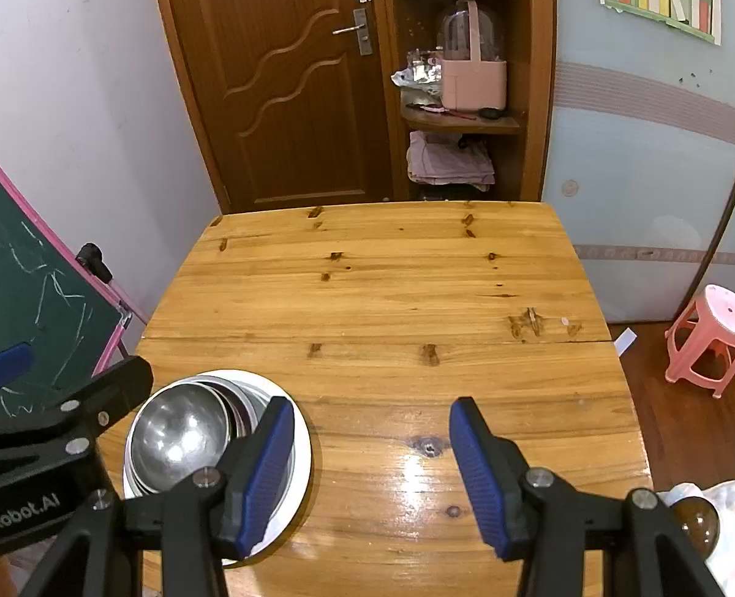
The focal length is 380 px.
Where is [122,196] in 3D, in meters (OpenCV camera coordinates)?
(-0.846, -0.358, 1.060)

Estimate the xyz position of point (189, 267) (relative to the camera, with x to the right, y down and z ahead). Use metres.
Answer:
(-0.316, -0.055, 0.611)

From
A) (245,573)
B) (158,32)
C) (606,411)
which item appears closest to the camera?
(245,573)

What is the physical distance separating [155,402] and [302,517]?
0.178m

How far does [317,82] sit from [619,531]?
1.574 metres

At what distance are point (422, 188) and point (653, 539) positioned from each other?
4.094 feet

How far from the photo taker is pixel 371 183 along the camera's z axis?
1.636 metres

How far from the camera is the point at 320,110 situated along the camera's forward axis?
140.0cm

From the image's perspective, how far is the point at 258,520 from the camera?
72 mm

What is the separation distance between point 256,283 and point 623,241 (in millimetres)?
1060

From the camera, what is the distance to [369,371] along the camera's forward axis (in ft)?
1.377

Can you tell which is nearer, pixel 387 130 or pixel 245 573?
pixel 245 573

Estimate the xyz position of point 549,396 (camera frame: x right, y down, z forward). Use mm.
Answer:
(198, 106, 363)

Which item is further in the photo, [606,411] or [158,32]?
[158,32]

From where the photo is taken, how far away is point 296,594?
9.83 inches

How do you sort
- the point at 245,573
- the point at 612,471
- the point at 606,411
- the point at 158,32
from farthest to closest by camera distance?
the point at 158,32
the point at 606,411
the point at 612,471
the point at 245,573

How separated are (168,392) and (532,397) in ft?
1.224

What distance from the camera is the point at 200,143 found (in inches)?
59.00

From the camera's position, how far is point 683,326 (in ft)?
3.440

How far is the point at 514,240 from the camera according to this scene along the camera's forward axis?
0.559m

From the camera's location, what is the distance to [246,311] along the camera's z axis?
0.512 meters

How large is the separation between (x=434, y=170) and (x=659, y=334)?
42.91 inches

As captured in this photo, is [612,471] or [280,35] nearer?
[612,471]
